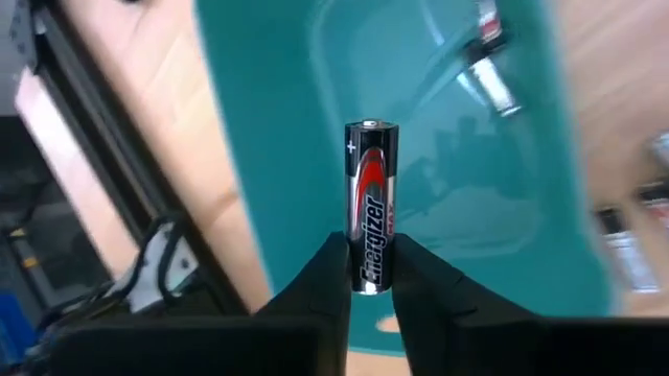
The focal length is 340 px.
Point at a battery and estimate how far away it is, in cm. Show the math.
Pixel: (370, 135)
Opposite edges: (346, 206), (393, 206)
Apparent span = 393 - 346 = 47 px
Physical span ≈ 1.3 cm
Depth = focal length * physical span / apparent span = 340 * 1.3 / 47 = 9.4 cm
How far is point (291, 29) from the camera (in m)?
0.203
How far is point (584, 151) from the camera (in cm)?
16.4
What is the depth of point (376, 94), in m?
0.208
